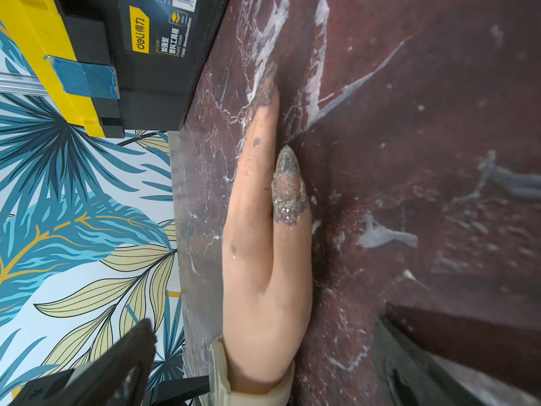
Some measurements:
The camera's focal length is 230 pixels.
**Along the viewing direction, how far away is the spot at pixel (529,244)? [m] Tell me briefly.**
0.061 metres, roughly.

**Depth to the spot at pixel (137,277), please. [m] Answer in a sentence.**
I'd say 0.659 metres.

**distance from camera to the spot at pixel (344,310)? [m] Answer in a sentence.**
It's roughly 0.117 metres from the lens.

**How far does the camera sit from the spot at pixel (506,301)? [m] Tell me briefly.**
Close to 0.065 metres.

